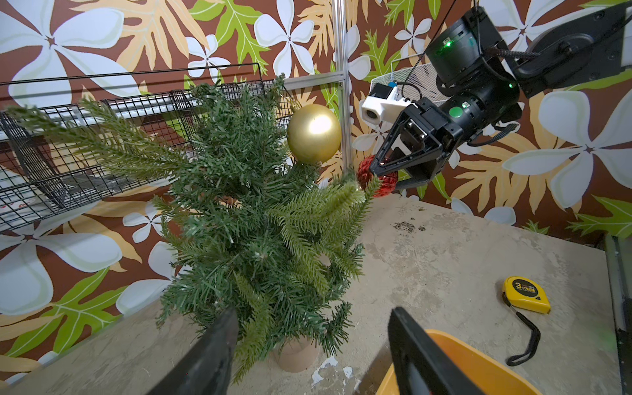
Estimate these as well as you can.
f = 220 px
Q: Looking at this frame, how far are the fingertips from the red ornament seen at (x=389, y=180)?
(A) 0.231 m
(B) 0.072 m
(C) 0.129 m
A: A
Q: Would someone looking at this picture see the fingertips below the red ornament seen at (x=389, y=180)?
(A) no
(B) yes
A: B
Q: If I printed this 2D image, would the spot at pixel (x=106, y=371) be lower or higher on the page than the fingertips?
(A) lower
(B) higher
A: A
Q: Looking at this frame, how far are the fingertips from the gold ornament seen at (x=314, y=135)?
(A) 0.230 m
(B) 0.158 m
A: B
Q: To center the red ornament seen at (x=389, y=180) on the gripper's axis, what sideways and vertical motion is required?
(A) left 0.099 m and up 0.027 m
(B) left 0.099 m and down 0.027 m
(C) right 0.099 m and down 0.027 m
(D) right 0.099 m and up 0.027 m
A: C
